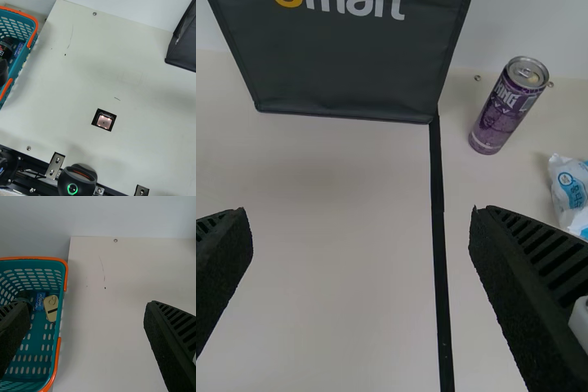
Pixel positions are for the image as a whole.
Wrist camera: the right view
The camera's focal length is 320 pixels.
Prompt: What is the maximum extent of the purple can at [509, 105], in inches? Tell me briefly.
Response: Looks like 6.1 inches.

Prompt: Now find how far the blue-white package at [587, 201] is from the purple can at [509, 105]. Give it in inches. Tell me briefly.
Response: Around 6.7 inches, point to point.

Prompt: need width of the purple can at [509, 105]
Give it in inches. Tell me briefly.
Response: 2.1 inches

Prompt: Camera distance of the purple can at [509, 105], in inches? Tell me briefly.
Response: Estimated at 16.4 inches.

